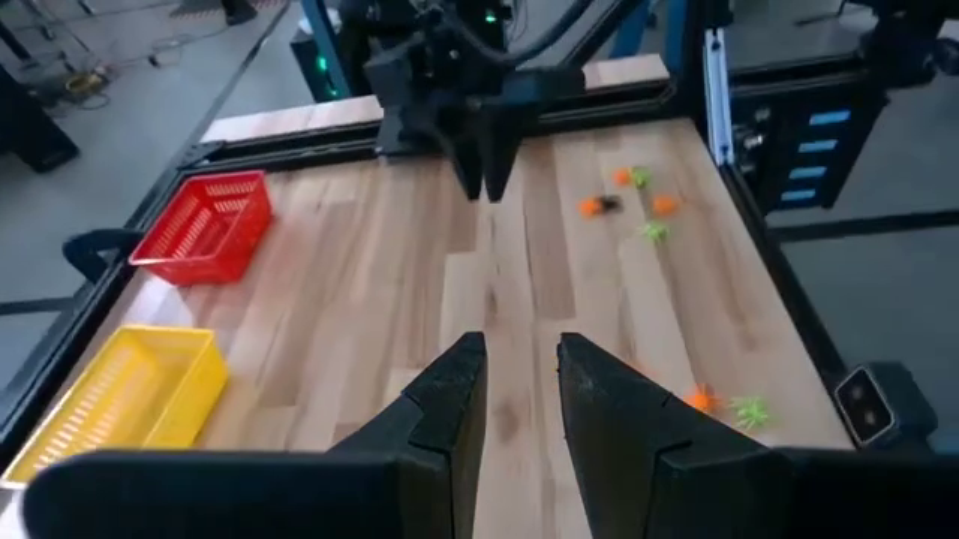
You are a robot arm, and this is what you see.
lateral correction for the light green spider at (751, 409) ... right
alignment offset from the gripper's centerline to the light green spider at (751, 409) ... right 0.199 m / down 0.173 m
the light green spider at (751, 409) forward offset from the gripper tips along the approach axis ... 0.222 m
